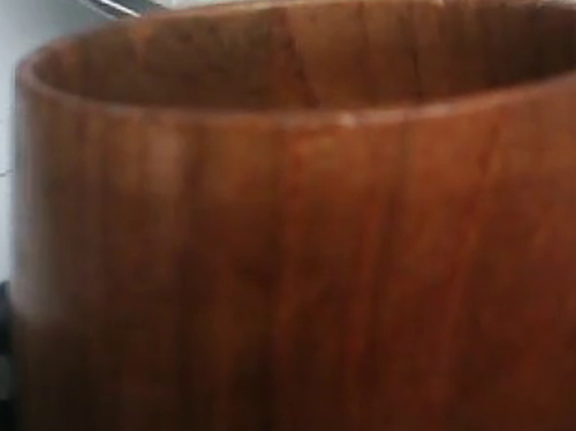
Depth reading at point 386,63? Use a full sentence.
Point 386,63 has a depth from the camera of 12.7 cm.
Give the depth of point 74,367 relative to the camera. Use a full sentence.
Point 74,367 sits 8.2 cm from the camera.
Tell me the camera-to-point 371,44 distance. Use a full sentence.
Along the camera's viewing axis, point 371,44 is 12.6 cm out.
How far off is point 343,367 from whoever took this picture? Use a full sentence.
The estimated depth of point 343,367 from the camera is 7.1 cm.
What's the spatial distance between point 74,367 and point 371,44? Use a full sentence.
Point 74,367 and point 371,44 sit about 6.5 cm from each other.
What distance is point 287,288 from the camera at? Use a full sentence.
From the viewpoint of this photo, point 287,288 is 7.0 cm away.
